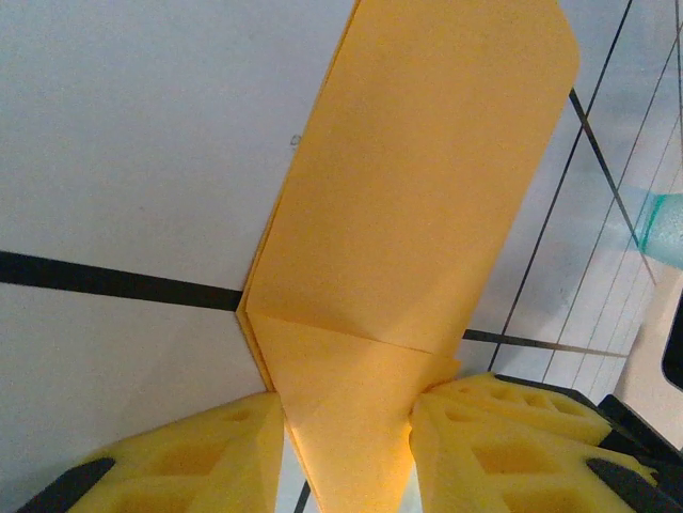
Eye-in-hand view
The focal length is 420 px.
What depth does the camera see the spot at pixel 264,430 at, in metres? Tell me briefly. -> About 0.075 m from the camera.
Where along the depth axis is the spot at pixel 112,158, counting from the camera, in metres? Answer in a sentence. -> Its depth is about 0.057 m.
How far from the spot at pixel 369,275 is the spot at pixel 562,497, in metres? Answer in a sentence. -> My estimate is 0.058 m.
